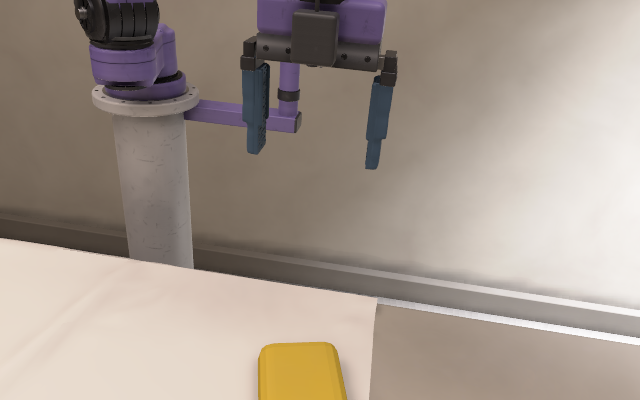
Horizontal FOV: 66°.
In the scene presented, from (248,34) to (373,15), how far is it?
1371 millimetres

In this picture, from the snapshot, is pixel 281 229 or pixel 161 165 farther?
pixel 281 229

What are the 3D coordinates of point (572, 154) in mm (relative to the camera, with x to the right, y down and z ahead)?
(839, -151, 1645)

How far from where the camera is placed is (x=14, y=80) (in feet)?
6.070

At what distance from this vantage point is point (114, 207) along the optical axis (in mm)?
2042

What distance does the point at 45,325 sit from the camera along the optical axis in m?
0.587

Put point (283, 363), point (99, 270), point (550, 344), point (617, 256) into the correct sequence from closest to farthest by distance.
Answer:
point (283, 363) < point (550, 344) < point (99, 270) < point (617, 256)

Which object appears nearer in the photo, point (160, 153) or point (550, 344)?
point (550, 344)

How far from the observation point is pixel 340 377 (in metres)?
0.514

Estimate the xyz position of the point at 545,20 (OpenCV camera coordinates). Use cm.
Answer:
(67.3, -53.6, 147.8)

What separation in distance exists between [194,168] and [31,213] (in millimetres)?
811

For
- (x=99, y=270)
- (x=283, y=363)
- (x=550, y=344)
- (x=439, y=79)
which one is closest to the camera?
(x=283, y=363)

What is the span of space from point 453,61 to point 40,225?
1735mm

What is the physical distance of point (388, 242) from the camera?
191.0 cm

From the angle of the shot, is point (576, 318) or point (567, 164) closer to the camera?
point (567, 164)

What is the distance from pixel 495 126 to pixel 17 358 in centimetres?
149.4

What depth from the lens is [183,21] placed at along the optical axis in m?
1.650

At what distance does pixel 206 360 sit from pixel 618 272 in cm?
175.2

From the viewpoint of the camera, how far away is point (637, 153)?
63.40 inches

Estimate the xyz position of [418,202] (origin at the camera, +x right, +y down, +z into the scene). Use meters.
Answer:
(0.361, 0.009, 1.813)

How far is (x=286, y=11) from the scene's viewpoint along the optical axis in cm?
36.6

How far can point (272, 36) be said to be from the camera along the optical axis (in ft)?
1.237

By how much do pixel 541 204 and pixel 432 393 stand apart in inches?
54.39
